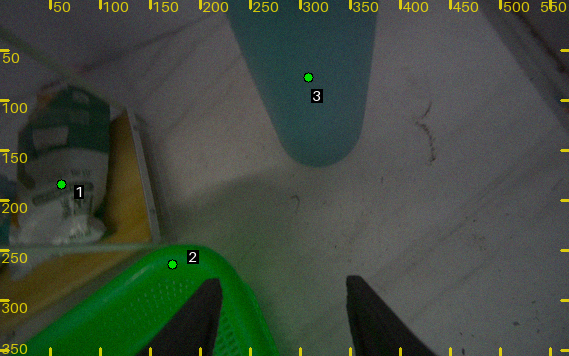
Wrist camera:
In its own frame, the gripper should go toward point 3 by 0.014 metres to the right and 0.083 metres up.
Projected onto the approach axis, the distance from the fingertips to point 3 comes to 0.060 metres.
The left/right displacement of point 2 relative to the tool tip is 0.086 metres to the left.
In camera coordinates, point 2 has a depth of 0.156 metres.
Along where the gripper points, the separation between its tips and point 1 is 0.138 metres.
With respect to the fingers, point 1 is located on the left.
